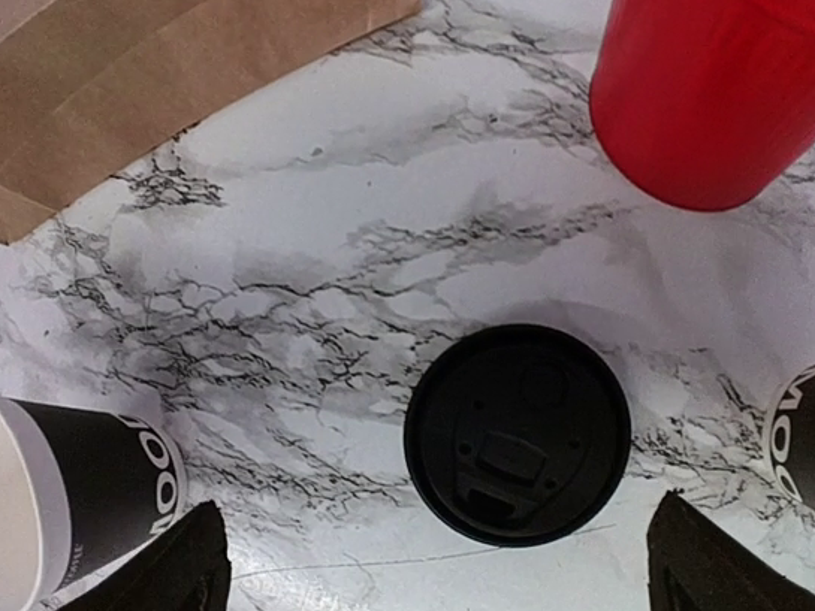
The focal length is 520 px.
Would the round black plastic lid come within reach after the fingertips travel 2 inches straight toward it?
A: No B: Yes
A: No
Which lateral direction in the image, right or left, should the brown paper bag at column 114, row 33 be shifted to align with the gripper?
A: left B: right
B: right
which way does the round black plastic lid move in the image to get to the brown paper bag at column 114, row 33, up or down?
A: up B: down
A: up
